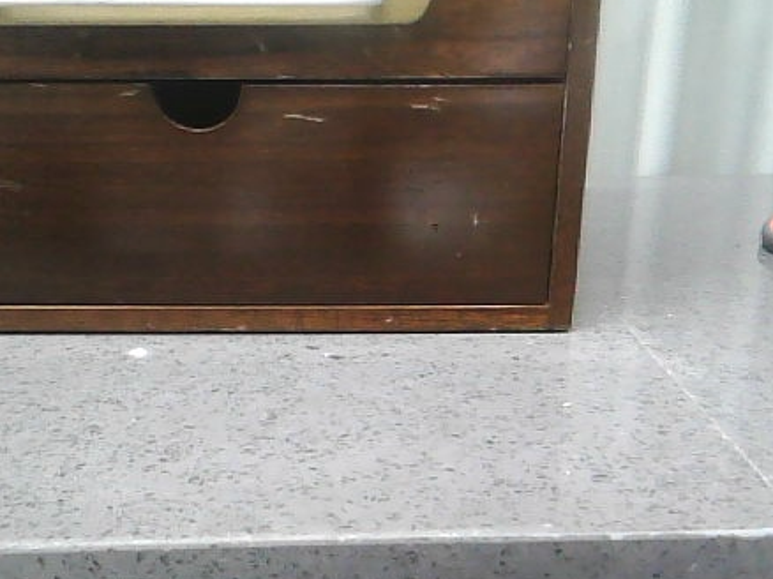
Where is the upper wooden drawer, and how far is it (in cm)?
(129, 37), 37.1 cm
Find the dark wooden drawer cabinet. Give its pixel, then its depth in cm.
(50, 165), 39.2 cm
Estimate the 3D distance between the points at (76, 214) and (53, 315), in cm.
5.1
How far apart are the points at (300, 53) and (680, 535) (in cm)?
25.5
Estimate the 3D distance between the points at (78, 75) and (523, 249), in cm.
21.1
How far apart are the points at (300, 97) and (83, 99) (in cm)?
9.6
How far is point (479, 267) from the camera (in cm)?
40.7
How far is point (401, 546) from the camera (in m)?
0.26
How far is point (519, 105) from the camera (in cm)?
38.1
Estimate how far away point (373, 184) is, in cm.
39.4
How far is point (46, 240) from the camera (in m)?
0.40
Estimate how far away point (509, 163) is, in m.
0.39
